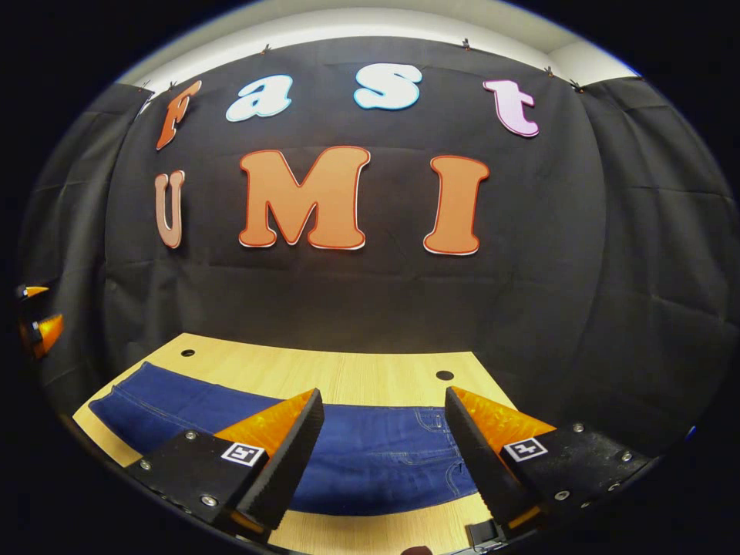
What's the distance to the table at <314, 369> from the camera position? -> 61.0 cm
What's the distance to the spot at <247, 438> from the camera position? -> 7.7 cm
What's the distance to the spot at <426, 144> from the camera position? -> 54.0 cm
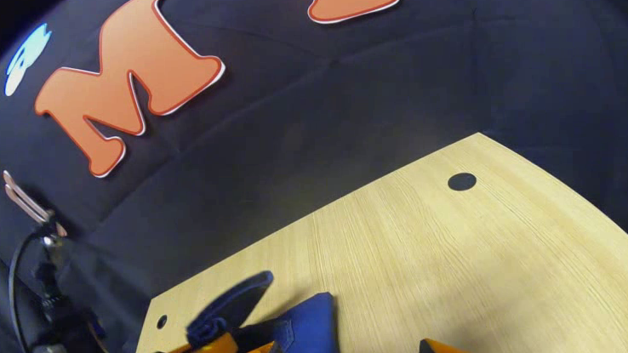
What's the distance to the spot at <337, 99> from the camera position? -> 46.8 cm
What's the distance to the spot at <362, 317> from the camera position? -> 31.3 cm
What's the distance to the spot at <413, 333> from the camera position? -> 25.6 cm
